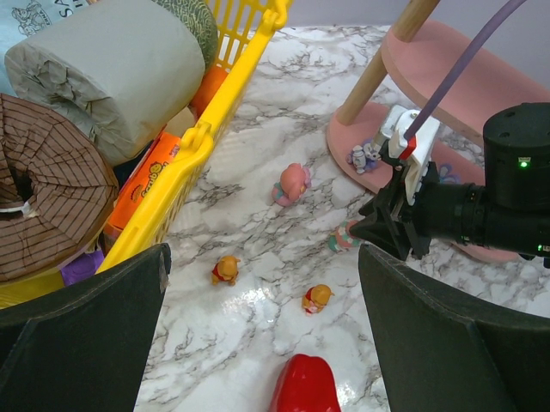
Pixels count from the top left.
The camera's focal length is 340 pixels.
(1) Should you shift left or right to be lined up with the dowel post seen at (367, 87)?
Solution: right
(2) Would the dowel post seen at (367, 87) remain out ahead of the end effector after it moves 280 mm forward? Write 1 for yes and 0 for no.
Solution: 1
